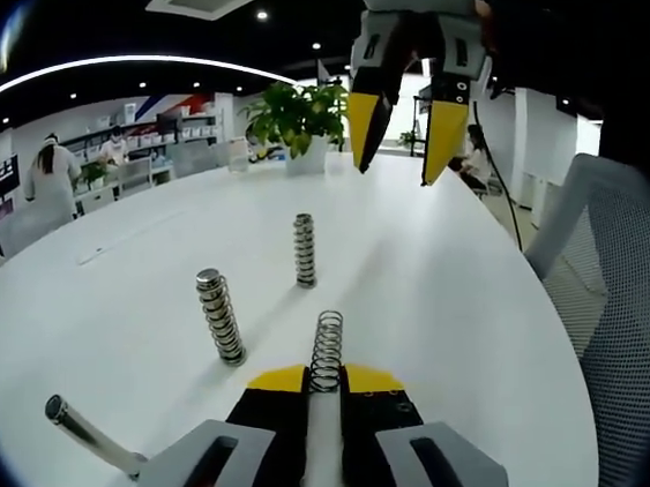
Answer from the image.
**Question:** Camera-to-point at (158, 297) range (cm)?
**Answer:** 17.7 cm

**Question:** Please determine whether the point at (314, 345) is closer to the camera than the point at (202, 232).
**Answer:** Yes

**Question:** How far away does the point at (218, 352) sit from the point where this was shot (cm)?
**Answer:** 12.3 cm

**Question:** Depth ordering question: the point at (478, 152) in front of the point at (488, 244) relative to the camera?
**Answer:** No

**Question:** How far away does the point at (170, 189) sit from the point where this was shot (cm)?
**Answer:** 71.6 cm

